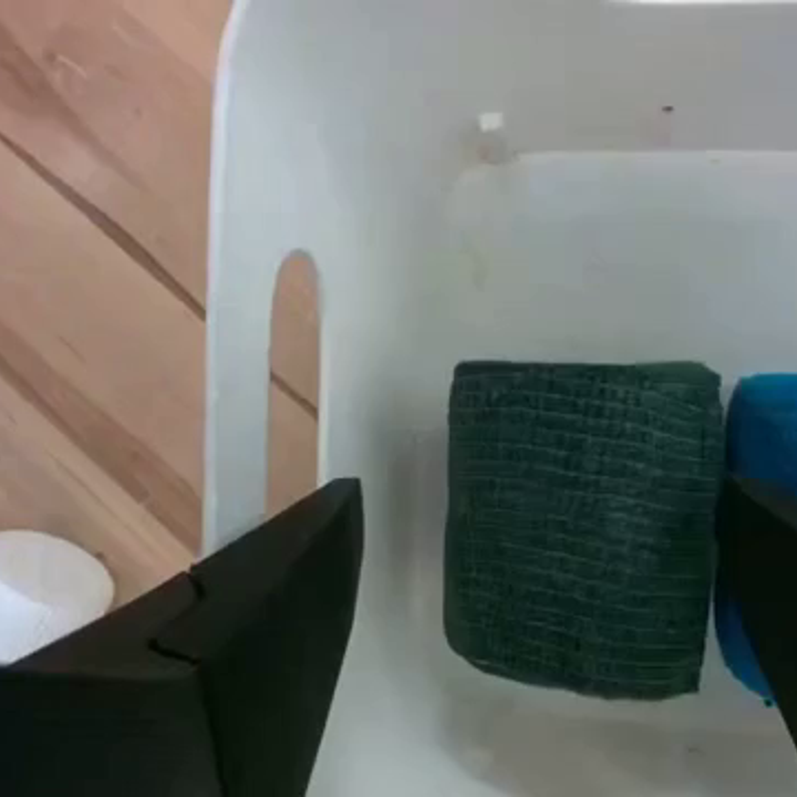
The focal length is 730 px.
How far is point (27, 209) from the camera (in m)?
0.17
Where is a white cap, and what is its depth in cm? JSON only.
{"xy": [34, 587], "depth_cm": 15.1}
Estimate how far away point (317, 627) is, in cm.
8.4
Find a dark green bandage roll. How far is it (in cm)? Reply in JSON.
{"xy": [585, 441], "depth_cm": 11.1}
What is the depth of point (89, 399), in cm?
17.2
